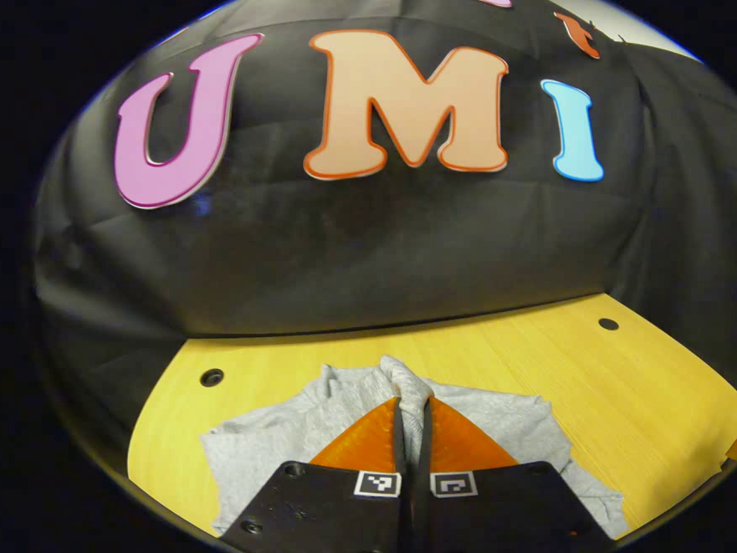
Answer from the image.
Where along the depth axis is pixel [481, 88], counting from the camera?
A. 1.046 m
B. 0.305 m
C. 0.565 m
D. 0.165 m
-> B
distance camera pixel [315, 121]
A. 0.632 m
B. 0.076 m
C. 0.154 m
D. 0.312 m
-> D
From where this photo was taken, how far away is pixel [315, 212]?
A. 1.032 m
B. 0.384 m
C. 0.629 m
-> B
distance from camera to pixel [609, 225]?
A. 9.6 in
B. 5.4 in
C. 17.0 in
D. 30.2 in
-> C
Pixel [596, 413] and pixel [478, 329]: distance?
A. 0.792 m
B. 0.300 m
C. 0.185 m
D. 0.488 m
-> B
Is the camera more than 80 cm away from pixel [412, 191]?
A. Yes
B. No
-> B
